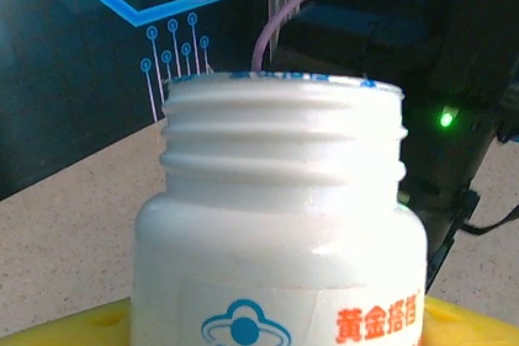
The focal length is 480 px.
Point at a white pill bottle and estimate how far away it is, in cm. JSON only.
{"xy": [279, 260], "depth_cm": 5.3}
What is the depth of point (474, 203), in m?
0.290
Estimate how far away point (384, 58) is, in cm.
24.1
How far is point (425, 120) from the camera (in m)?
0.243
